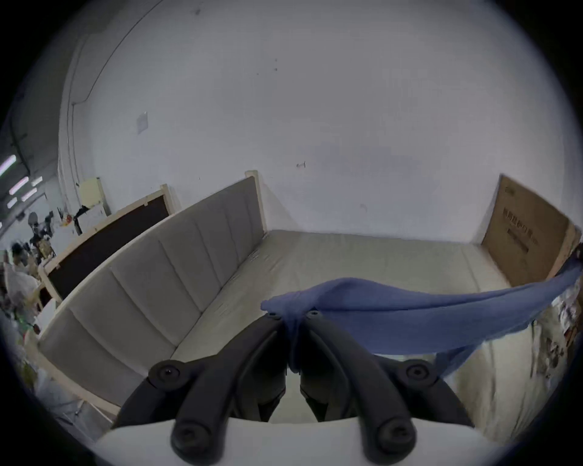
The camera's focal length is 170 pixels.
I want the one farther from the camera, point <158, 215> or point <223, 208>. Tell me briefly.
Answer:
That would be point <158, 215>.
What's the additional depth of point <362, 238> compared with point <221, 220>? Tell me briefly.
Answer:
About 23.6 centimeters further away.
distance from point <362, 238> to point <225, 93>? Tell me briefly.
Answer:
Looks like 113.9 centimeters.
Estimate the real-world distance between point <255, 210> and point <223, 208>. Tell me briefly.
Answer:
26.9 centimeters
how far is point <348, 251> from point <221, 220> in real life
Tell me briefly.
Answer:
The distance is about 59.7 centimeters.
